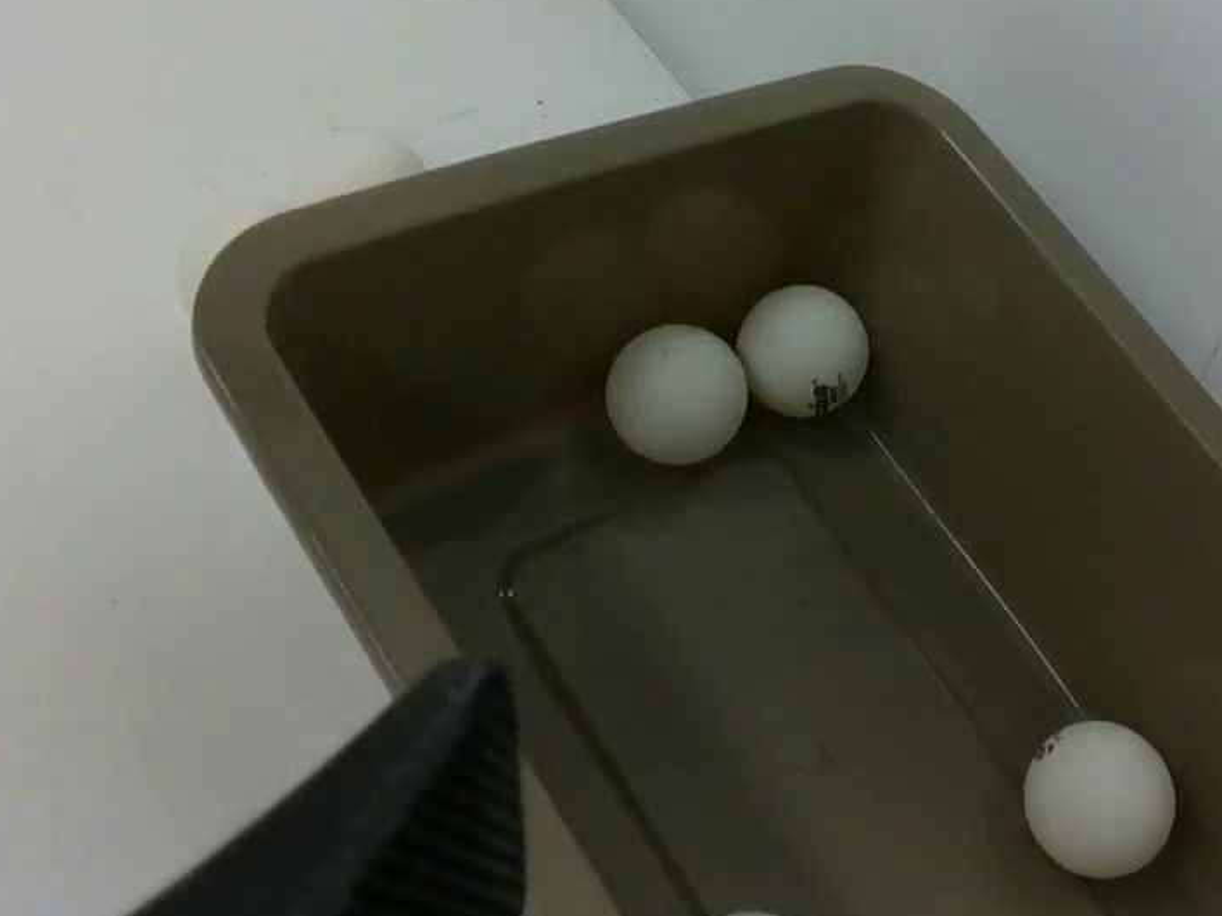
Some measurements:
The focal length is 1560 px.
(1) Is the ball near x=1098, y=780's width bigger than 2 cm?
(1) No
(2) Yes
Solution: 2
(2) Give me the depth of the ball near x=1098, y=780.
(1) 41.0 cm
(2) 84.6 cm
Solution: 1
